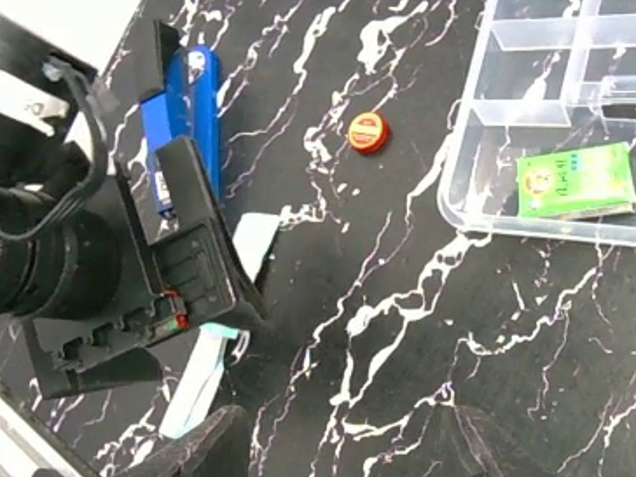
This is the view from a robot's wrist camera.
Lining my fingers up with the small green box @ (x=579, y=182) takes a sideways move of 11.1 centimeters right.
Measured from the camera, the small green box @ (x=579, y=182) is 34.4 centimeters away.
